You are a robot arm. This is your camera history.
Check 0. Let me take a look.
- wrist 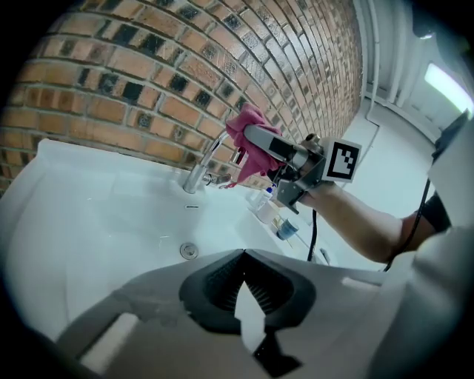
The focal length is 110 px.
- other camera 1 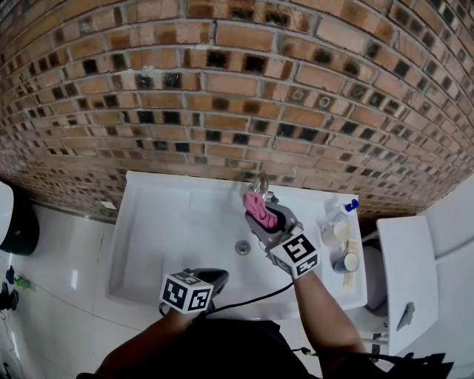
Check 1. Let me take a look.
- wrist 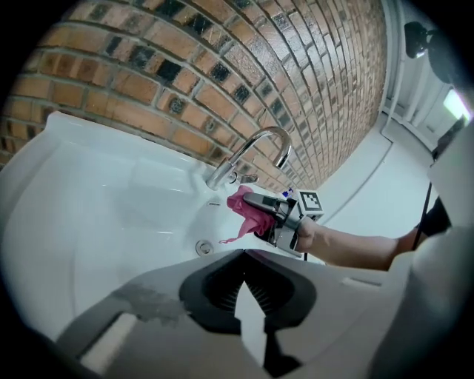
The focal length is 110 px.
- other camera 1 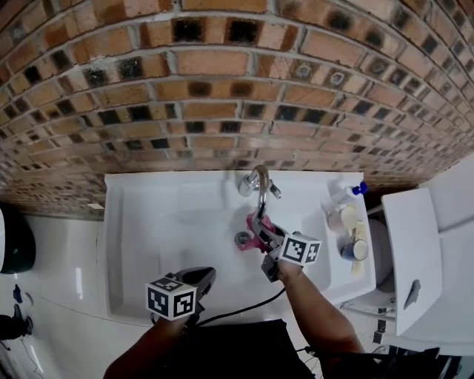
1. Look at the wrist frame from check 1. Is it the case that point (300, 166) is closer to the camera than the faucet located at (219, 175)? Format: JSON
{"value": false}
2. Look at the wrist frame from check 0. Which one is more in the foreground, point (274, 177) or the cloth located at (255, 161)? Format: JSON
{"value": "cloth located at (255, 161)"}
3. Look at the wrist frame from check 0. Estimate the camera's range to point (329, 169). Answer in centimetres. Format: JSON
{"value_cm": 13.7}
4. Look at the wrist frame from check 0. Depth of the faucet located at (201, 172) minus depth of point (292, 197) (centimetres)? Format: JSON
{"value_cm": 13.7}
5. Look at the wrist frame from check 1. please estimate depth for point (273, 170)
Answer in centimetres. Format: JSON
{"value_cm": 56.4}
